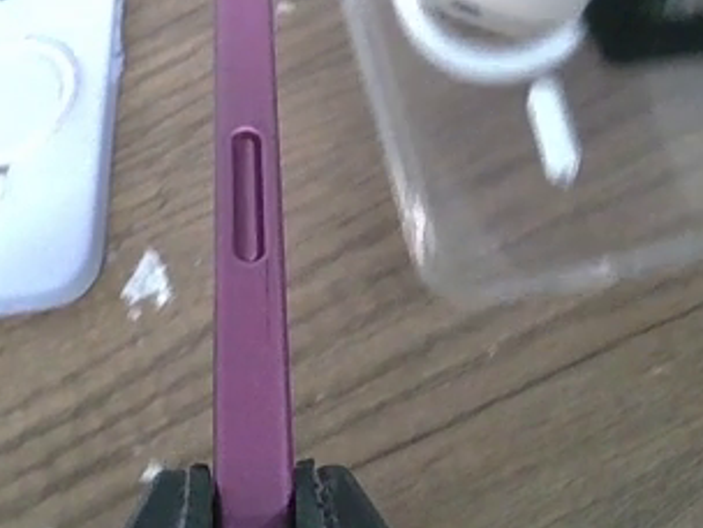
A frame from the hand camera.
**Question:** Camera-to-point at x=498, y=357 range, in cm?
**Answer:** Roughly 25 centimetres

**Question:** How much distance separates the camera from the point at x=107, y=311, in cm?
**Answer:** Roughly 27 centimetres

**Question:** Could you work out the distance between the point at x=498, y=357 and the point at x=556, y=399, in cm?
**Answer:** Roughly 2 centimetres

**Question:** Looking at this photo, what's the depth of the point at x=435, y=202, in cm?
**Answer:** Roughly 23 centimetres

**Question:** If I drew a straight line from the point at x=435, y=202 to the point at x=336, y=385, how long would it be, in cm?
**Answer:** Roughly 6 centimetres

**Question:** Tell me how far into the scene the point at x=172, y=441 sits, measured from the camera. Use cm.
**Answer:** Roughly 25 centimetres

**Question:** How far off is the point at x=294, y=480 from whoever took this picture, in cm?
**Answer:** Roughly 8 centimetres

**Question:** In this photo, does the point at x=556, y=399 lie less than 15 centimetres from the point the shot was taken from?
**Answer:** No

